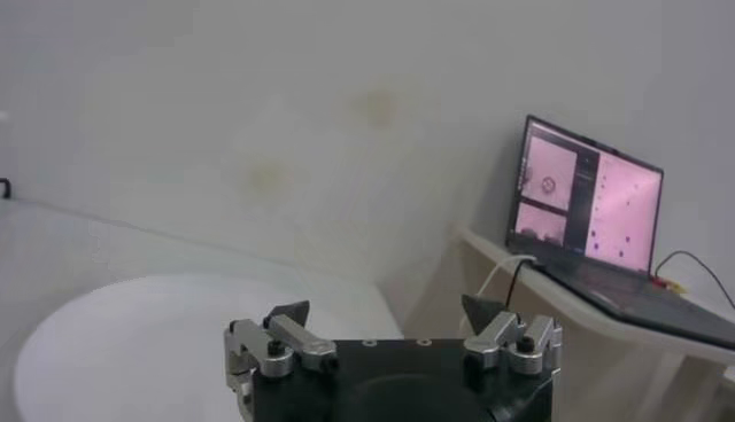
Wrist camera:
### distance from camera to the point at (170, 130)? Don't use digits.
Sixty-one centimetres.

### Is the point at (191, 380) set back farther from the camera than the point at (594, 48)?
Nope.

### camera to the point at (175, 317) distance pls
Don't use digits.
Forty-three centimetres.

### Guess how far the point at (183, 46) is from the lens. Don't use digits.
Fifty-nine centimetres.

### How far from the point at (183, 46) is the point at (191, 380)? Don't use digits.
Fifty centimetres.

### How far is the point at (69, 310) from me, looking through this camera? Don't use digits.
Thirty-six centimetres.

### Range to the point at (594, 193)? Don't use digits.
Seventy-seven centimetres.

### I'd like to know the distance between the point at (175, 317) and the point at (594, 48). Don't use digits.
Ninety-one centimetres.

